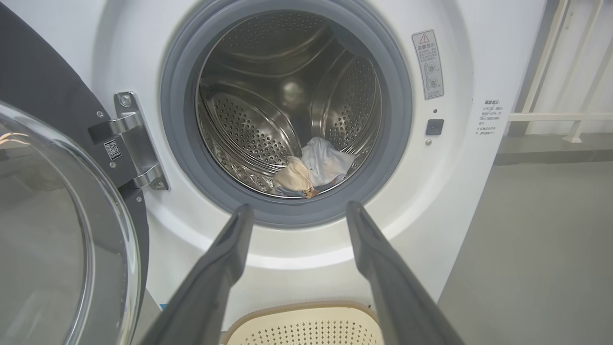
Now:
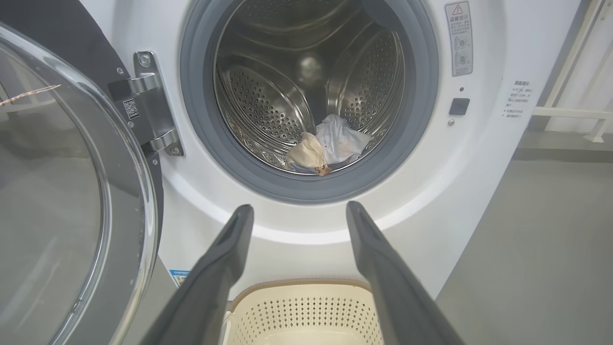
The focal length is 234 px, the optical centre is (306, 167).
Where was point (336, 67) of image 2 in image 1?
[318, 90]
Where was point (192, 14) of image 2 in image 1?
[170, 55]
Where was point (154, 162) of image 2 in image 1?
[138, 199]
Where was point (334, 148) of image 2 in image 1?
[320, 171]
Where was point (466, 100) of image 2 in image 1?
[441, 121]
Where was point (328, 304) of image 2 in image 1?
[325, 328]
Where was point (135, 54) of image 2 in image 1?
[115, 95]
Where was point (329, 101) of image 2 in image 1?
[313, 123]
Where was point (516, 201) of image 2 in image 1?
[503, 206]
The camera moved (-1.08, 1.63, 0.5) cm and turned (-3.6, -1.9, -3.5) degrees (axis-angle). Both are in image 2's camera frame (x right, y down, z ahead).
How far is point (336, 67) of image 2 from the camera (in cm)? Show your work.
Match in image 1: (318, 90)
Lens distortion: small
With the camera's turn undone = (318, 90) rotated by (3.6, 1.9, 3.5) degrees = (331, 74)
Disparity in y = 74 − 67 = 7 px, too small to triangulate
Estimated depth ≈ 56.3 cm
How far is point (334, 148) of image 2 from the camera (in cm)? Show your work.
Match in image 1: (320, 171)
Lens distortion: small
With the camera's turn undone = (320, 171) rotated by (3.6, 1.9, 3.5) degrees = (328, 157)
Disparity in y = 157 − 148 = 9 px, too small to triangulate
Estimated depth ≈ 43.1 cm
